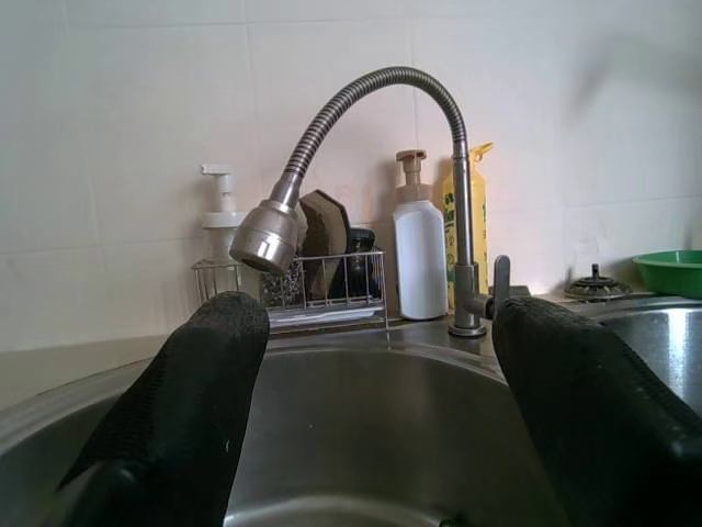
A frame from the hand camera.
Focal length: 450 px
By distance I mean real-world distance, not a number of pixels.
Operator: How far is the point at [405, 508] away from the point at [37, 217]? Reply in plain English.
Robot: The point at [405, 508] and the point at [37, 217] are 48.8 cm apart.
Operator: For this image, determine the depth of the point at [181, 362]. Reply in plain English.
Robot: The distance between the lens and the point at [181, 362] is 6.8 cm.
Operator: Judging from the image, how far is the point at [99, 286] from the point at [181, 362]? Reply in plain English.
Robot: The distance from the point at [99, 286] to the point at [181, 362] is 50.6 cm.
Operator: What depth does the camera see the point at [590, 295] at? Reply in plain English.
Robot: The point at [590, 295] is at a depth of 52.6 cm.
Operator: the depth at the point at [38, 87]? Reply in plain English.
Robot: By my estimate, the point at [38, 87] is 47.2 cm from the camera.
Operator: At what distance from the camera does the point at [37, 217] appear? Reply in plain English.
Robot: In camera coordinates, the point at [37, 217] has a depth of 48.4 cm.
